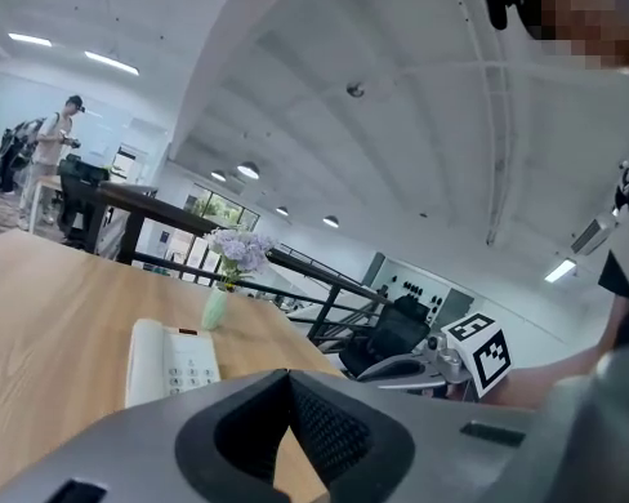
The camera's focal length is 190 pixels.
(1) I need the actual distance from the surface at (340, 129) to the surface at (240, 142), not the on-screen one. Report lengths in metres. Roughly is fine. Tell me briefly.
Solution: Straight line: 2.9 m.
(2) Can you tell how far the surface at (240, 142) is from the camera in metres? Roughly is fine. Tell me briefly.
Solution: Approximately 4.8 m.
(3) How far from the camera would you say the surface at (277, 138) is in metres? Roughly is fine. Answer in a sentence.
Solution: The camera is 4.4 m from the surface at (277, 138).
